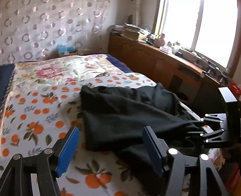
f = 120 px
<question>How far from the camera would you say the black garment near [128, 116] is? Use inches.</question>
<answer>9.7</answer>
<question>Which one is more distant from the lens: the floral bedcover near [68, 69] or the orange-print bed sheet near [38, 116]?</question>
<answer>floral bedcover</answer>
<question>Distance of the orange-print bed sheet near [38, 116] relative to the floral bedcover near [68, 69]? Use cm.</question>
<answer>87.3</answer>
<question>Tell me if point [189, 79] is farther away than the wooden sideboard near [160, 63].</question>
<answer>no</answer>
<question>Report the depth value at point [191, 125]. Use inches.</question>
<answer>9.5</answer>
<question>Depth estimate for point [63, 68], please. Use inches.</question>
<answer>38.4</answer>
